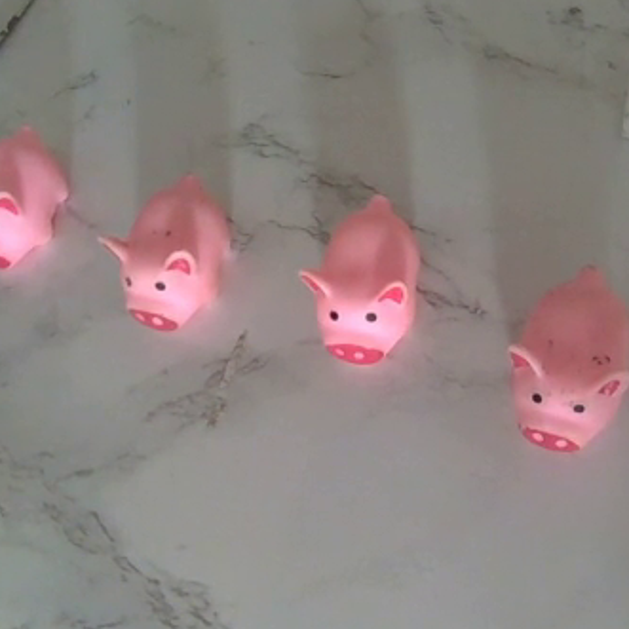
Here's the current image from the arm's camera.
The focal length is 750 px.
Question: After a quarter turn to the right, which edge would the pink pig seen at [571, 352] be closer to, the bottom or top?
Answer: Bottom

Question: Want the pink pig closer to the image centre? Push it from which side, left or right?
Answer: Right

